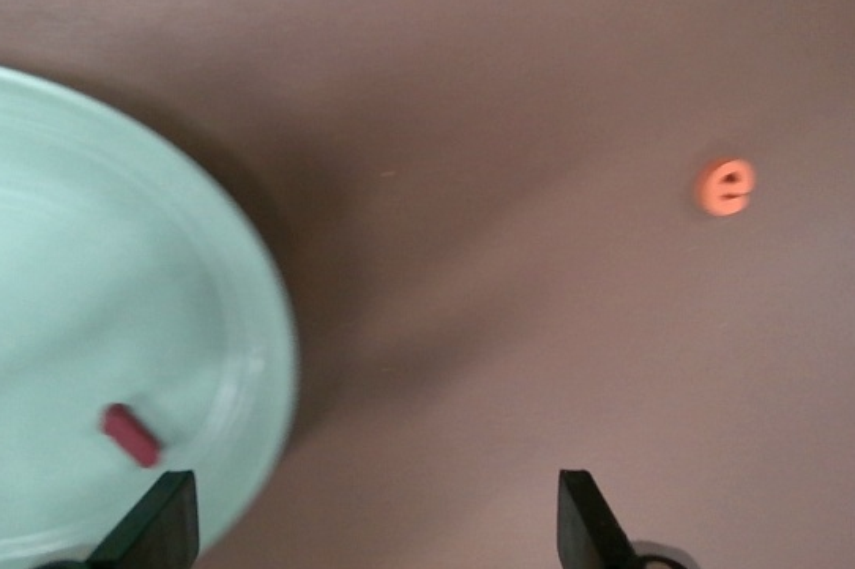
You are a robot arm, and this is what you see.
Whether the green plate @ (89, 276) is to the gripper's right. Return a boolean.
False
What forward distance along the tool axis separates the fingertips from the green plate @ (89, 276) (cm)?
4.1
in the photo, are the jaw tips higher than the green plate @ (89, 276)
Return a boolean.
False
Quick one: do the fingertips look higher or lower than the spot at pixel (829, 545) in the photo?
Higher
